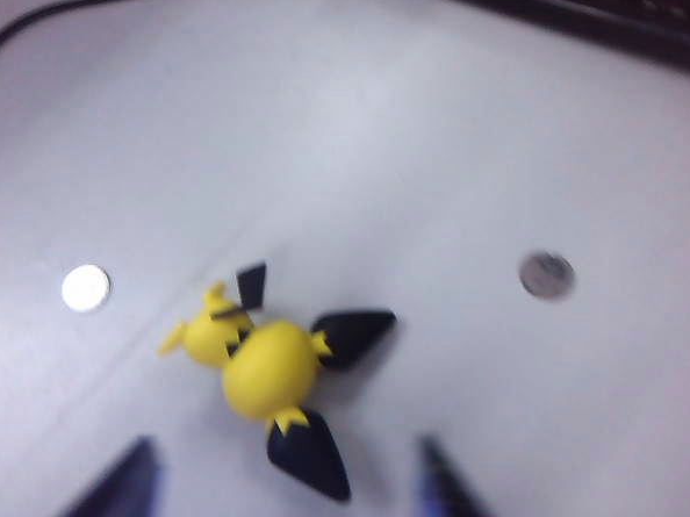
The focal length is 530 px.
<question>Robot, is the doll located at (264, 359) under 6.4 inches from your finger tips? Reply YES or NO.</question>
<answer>YES</answer>
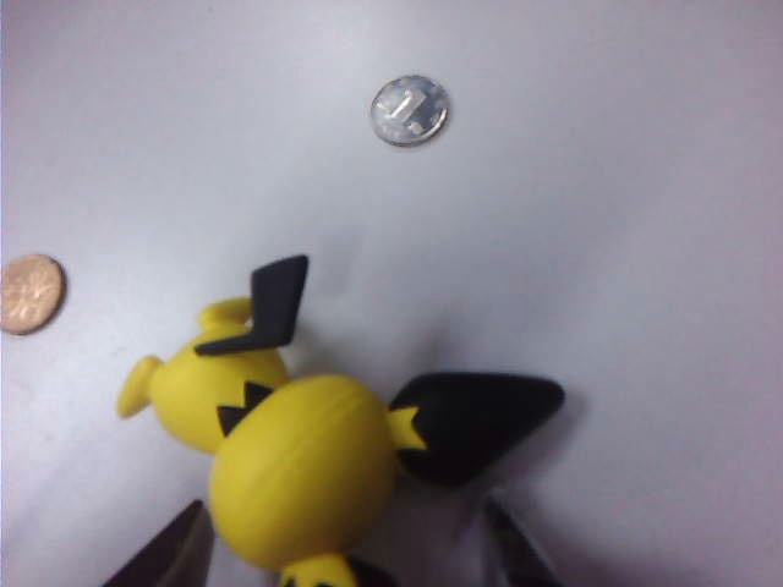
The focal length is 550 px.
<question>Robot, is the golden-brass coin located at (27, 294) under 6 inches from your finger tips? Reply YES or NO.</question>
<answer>YES</answer>
